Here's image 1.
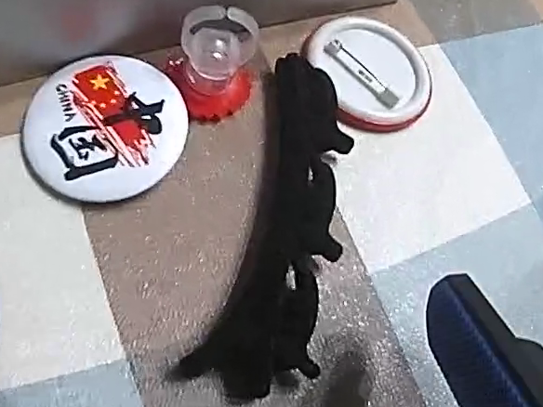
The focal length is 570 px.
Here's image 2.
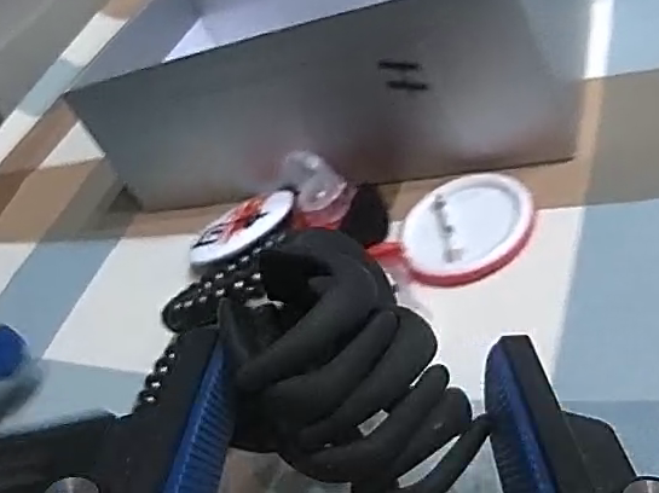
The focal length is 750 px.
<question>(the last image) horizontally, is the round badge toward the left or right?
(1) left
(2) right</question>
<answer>2</answer>
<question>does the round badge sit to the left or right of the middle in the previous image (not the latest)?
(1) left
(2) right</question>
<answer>1</answer>
